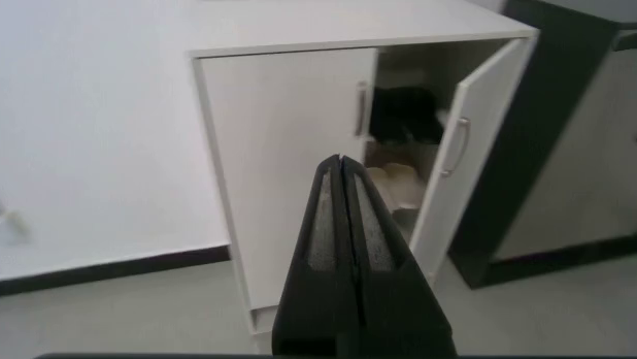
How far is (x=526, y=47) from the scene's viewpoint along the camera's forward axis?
0.567 meters

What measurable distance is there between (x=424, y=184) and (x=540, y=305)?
2.022 ft

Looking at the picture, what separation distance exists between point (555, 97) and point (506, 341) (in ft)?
2.374

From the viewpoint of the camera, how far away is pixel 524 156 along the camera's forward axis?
2.643 ft

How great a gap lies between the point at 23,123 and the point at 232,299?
2.293ft

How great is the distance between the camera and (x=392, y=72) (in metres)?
0.871

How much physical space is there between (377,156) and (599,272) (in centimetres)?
93.3

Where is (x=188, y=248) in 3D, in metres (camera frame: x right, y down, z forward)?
(-0.415, 0.218, 1.067)

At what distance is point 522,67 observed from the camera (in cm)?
59.1

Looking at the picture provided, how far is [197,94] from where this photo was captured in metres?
0.466

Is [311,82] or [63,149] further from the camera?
[63,149]

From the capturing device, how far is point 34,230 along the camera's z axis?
90.8 cm

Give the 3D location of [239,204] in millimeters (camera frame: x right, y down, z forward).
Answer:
(-146, 46, 622)

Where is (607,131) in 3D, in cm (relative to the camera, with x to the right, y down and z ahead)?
(65.9, -10.9, 78.1)

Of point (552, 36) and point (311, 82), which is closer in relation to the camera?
point (311, 82)

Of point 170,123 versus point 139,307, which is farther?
point 139,307

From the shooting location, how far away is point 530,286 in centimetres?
114.5

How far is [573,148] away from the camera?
2.554 feet

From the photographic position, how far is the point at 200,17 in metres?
0.578

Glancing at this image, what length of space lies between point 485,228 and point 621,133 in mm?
378

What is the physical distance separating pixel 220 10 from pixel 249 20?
0.095 meters

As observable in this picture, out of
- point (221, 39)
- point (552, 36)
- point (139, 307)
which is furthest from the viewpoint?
point (139, 307)

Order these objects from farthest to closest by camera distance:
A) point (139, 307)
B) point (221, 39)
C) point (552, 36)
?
point (139, 307) > point (552, 36) > point (221, 39)
